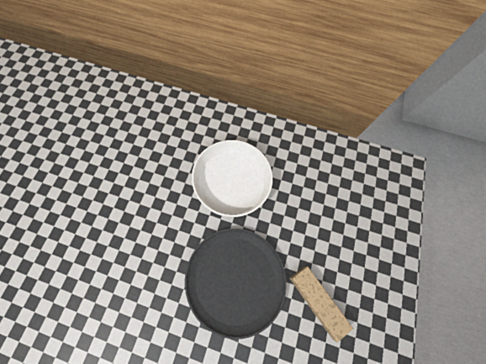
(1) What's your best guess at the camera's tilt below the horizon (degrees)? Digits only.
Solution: 72
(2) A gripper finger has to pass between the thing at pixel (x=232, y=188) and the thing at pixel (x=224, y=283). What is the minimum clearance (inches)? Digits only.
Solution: 0.7
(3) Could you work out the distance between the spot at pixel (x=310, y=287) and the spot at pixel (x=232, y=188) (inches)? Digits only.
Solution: 6.9
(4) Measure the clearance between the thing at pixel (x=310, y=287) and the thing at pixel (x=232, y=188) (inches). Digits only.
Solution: 4.0
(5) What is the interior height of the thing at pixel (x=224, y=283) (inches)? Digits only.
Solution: 0.4
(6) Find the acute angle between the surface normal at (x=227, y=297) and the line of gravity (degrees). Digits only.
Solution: 0
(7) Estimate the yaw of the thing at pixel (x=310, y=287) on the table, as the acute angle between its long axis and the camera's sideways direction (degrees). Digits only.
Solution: 55
